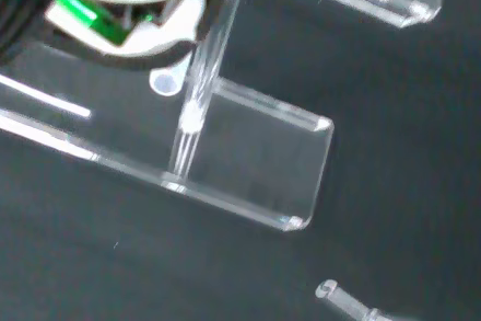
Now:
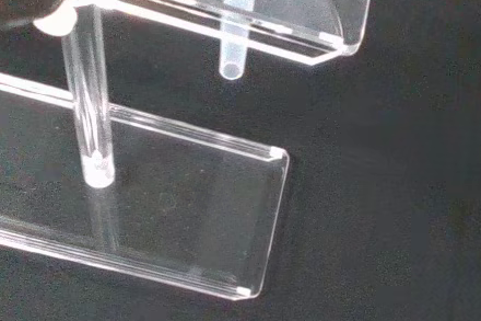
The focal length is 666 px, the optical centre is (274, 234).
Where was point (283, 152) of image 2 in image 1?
[329, 123]
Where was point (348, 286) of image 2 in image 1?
[373, 230]
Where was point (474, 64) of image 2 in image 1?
[477, 78]
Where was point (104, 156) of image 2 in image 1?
[201, 106]
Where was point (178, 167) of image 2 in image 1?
[246, 126]
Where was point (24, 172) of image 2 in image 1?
[129, 115]
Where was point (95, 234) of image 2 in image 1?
[182, 168]
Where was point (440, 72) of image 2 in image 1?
[450, 81]
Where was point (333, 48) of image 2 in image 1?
[419, 14]
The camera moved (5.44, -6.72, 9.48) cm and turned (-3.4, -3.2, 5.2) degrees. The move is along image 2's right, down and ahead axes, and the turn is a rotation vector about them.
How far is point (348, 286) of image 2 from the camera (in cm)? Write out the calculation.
Match in image 1: (373, 230)
Lens distortion: small
Without the rotation = (373, 230) rotated by (3.4, 3.2, -5.2) degrees = (409, 179)
Disparity in y = 179 - 286 = -107 px
Pixels from centre = 179 - 234 = -55 px
Depth = (focal length × move down - pixels from centre × move ahead) / disparity = (666 × (-6.72) - (-55) × 9.48) / (-107) = (-4475.52 - (-521.4)) / (-107) = -3954.12 / (-107) = 37.0 cm
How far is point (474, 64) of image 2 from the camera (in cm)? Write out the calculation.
Match in image 1: (477, 78)
Lens distortion: small
Without the rotation = (477, 78) rotated by (3.4, 3.2, -5.2) degrees = (505, 12)
Disparity in y = 12 - 64 = -52 px
Pixels from centre = 12 - 234 = -222 px
Depth = (focal length × move down - pixels from centre × move ahead) / disparity = (666 × (-6.72) - (-222) × 9.48) / (-52) = (-4475.52 - (-2104.56)) / (-52) = -2370.96 / (-52) = 45.6 cm
